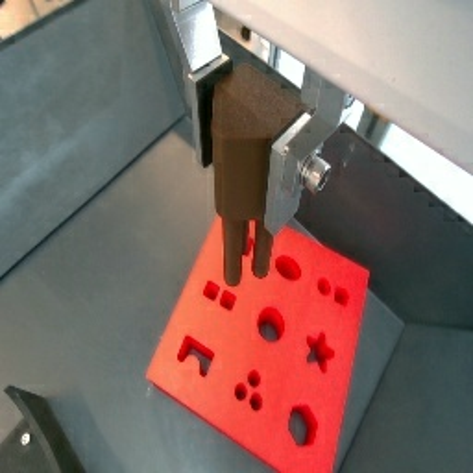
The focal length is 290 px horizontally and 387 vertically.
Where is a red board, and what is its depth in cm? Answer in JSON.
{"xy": [213, 357], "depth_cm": 37.6}
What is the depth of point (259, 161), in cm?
12.3
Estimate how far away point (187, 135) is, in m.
0.571
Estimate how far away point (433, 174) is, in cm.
53.9
